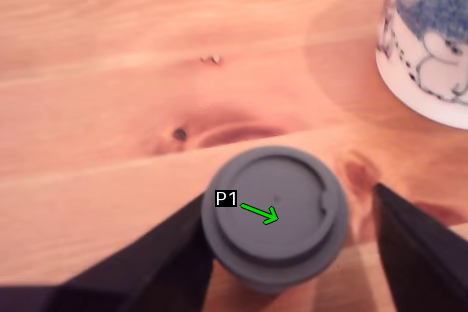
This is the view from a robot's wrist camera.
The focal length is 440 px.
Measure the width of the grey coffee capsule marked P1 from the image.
3.4 centimeters
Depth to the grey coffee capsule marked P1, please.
10.3 centimeters
